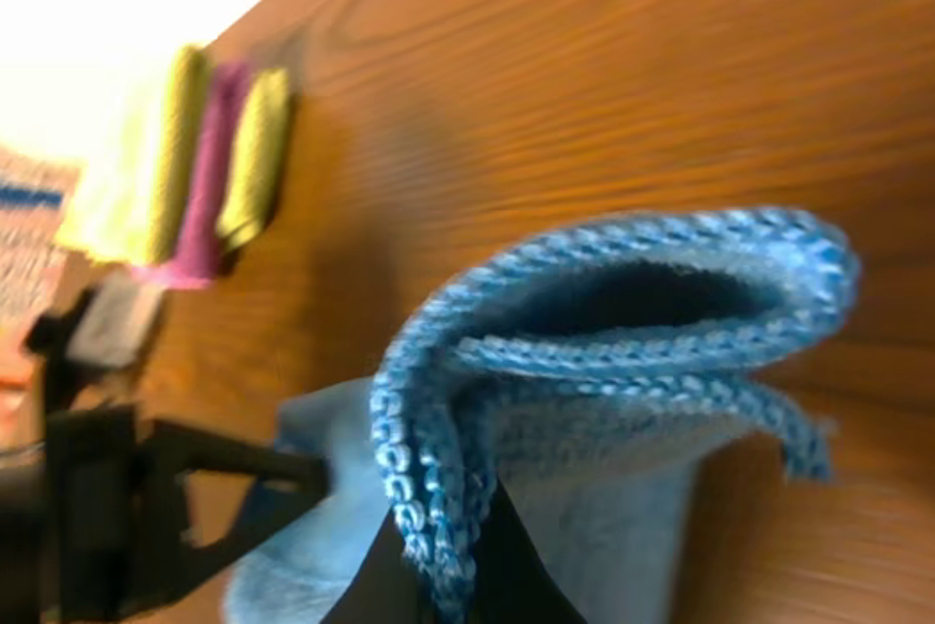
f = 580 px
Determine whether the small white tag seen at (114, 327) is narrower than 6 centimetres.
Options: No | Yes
Yes
